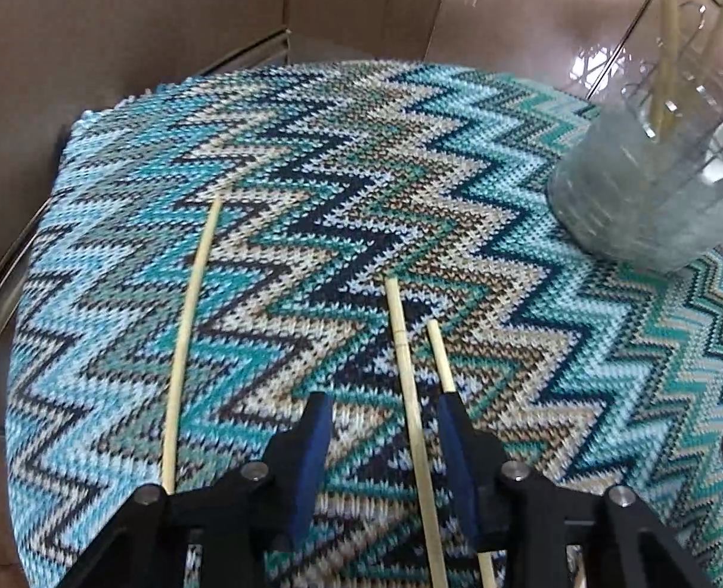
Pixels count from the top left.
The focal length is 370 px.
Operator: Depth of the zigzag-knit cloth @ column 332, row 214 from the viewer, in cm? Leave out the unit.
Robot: 18.9
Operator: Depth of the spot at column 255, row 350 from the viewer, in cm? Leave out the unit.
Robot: 15.6
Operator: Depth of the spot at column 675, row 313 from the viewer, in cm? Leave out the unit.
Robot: 19.3
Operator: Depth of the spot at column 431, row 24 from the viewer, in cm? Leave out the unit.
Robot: 75.8
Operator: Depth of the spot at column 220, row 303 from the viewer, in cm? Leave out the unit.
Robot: 16.3
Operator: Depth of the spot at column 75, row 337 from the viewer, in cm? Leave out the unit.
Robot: 14.6
